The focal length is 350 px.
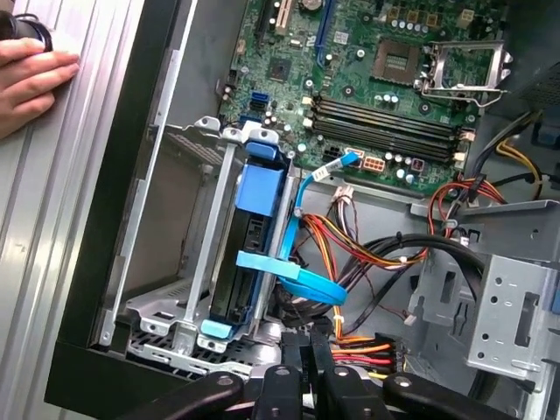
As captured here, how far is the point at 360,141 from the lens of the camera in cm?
33.0

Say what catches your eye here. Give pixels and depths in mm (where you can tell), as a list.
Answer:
- disk [261, 187]: 199 mm
- flat blue cable [297, 280]

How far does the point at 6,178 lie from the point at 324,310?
37.2 cm

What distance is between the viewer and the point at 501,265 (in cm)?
18.1

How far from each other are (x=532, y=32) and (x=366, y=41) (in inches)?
5.39

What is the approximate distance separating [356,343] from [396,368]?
0.84 inches

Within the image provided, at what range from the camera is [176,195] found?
30.2 cm

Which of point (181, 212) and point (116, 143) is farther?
point (181, 212)

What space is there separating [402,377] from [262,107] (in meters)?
0.284

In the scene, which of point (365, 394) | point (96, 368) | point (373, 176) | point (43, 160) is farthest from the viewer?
point (43, 160)

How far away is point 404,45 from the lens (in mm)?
333

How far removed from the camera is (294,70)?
1.128 ft

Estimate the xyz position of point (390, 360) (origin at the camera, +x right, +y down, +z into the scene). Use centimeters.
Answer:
(5.3, 7.0, 16.5)

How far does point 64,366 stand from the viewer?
0.613 feet

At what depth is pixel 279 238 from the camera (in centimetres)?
20.8

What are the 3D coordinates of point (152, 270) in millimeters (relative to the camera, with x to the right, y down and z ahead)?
(-103, 46, 280)

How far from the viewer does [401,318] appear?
33.8 cm
